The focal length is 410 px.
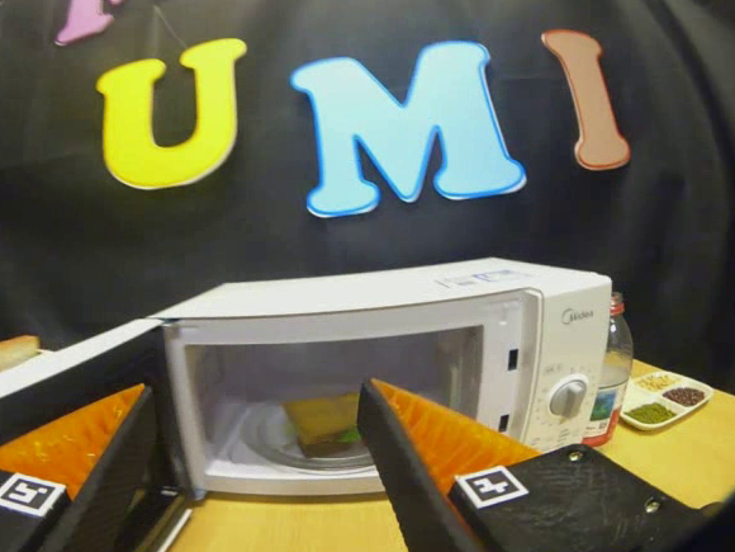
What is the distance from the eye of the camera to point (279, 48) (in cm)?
61.2

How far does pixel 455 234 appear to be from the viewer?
2.047ft

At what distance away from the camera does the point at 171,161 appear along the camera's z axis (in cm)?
61.3

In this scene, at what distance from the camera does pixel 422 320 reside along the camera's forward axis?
31.4 centimetres

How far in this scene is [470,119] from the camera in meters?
0.604

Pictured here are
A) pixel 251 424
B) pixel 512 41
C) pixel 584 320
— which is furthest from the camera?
pixel 512 41

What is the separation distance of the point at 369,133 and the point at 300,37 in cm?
25.1

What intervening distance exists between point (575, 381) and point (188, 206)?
24.10 inches

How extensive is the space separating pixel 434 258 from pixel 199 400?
0.409 meters

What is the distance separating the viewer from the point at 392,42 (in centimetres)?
60.8

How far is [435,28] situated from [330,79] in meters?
0.229

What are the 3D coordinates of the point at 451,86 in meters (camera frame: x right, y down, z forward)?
(0.154, -0.338, 0.603)

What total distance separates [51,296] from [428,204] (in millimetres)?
720

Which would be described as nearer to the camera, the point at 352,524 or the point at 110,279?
the point at 352,524

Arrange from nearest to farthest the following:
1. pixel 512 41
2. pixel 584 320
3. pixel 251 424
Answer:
pixel 584 320
pixel 251 424
pixel 512 41

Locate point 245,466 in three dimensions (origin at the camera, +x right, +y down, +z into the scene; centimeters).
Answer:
(-11.0, 22.9, 37.5)

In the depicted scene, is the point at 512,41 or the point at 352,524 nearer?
the point at 352,524

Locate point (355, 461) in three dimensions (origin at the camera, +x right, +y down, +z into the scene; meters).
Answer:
(0.000, 0.212, 0.380)

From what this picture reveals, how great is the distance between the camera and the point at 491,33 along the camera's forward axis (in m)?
0.606

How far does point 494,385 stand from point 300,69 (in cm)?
60.9

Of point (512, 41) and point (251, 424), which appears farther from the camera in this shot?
point (512, 41)

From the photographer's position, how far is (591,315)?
311mm

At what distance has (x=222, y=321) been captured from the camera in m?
0.306
